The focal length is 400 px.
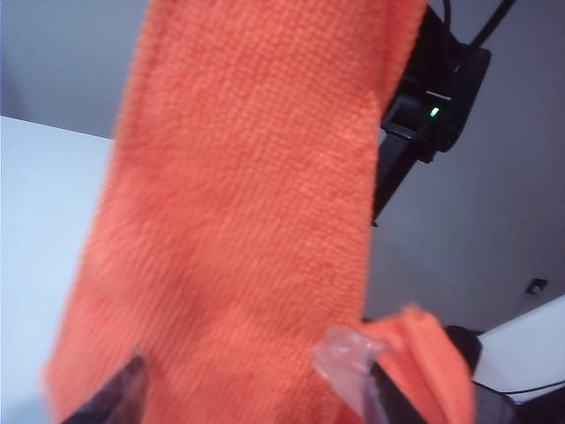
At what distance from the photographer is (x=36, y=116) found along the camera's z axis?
3.650 feet

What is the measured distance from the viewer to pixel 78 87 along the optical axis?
108.2cm

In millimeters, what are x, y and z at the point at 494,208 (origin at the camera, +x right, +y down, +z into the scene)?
(719, -17, 1416)

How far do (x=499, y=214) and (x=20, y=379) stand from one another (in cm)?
145.8

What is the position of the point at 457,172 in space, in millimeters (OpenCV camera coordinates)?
(546, -131, 1310)

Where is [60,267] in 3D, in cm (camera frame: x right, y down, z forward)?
(-31.7, 7.5, 55.7)

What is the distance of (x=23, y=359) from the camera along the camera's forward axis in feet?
1.372

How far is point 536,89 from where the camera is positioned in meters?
1.195

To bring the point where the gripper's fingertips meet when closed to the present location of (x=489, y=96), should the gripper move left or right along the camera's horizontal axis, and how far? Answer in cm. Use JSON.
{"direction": "right", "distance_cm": 59.5}

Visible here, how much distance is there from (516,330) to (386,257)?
0.820 meters

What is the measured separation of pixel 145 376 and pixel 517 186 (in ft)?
5.004

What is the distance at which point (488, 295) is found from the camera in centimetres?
166.9

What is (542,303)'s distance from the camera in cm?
175.4

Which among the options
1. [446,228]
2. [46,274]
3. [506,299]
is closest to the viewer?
[46,274]

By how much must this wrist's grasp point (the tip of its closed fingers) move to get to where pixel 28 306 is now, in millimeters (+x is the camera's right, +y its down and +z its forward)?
(-304, 75, 387)

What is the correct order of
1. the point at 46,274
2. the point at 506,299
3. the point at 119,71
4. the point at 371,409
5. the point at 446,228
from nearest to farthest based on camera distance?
1. the point at 371,409
2. the point at 46,274
3. the point at 119,71
4. the point at 446,228
5. the point at 506,299

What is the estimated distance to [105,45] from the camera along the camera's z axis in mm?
1039

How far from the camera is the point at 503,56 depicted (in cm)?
112.5

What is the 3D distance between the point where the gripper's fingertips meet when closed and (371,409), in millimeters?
28

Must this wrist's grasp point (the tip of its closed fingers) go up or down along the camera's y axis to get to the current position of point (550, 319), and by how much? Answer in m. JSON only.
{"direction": "down", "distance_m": 0.131}

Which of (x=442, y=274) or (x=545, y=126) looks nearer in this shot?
(x=545, y=126)

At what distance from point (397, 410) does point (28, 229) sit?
2.218ft

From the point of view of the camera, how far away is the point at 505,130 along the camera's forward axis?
1.253m

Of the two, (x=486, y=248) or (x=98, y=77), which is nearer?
(x=98, y=77)

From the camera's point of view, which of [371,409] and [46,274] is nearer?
[371,409]

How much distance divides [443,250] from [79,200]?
1.226 m

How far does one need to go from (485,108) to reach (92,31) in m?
1.108
